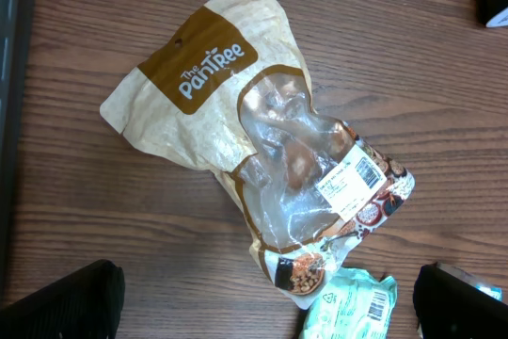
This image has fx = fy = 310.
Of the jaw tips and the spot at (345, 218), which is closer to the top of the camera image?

the spot at (345, 218)

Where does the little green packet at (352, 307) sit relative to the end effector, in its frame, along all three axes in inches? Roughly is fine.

right: 3, down: 6, forward: 4

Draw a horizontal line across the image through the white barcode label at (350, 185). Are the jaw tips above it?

no

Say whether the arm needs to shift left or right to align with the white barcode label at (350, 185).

right

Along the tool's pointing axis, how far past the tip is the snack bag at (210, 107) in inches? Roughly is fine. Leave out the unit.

5

